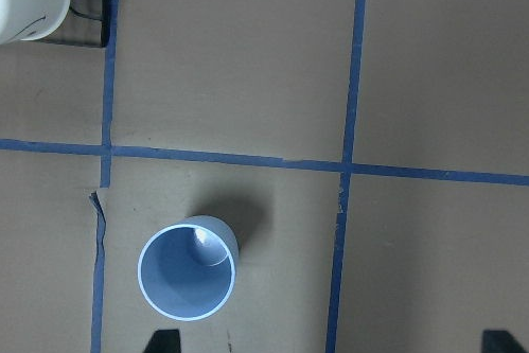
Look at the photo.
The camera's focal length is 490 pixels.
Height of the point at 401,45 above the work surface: 0.0 inches.
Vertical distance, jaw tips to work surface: 13.2 inches.
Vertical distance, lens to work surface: 19.3 inches.
